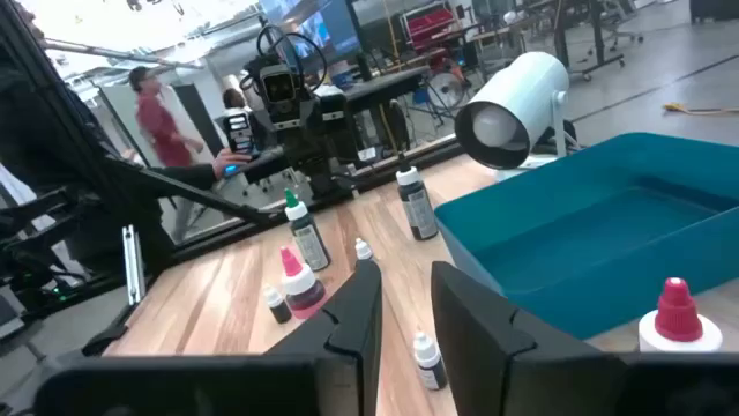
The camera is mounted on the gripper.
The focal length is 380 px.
Let me know the depth of pixel (536, 171). No need to be exact. 42 cm
Out of pixel (700, 208) and pixel (492, 24), which is closer in? Pixel (700, 208)
Let me know the depth of pixel (327, 232). No need to be exact. 63 cm
